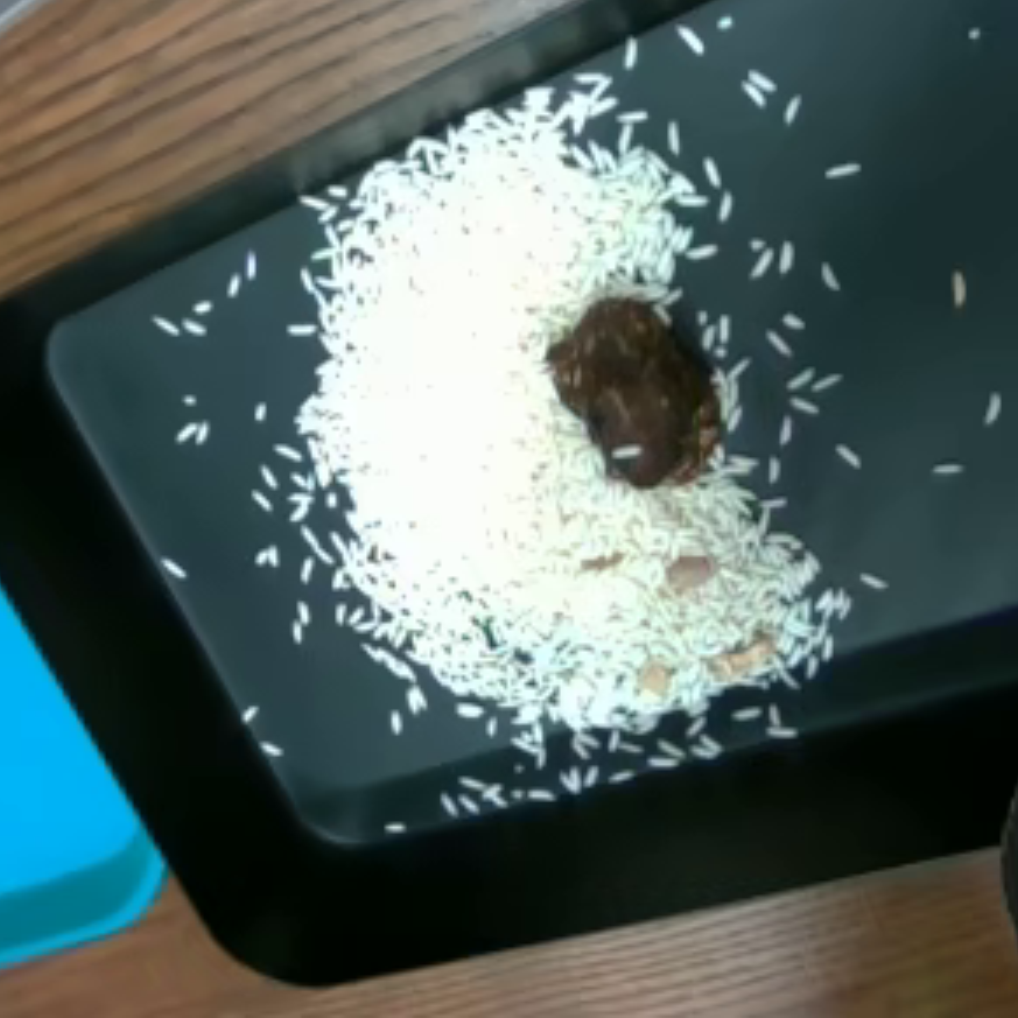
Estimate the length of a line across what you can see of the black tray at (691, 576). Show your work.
Actual size ≈ 19.5 cm
Edges: (522, 36), (787, 883)
Apparent size = √((787 - 522)² + (883 - 36)²) = 887 px
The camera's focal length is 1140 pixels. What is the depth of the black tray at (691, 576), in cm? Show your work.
Depth = focal length × actual size / apparent size = 1140 × 19.5 / 887 = 25.1 cm
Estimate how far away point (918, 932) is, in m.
0.283
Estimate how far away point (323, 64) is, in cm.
25.1
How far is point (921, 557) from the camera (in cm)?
25.1
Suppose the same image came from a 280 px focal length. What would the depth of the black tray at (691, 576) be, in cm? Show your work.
Depth = focal length × actual size / apparent size = 280 × 19.5 / 887 = 6.2 cm
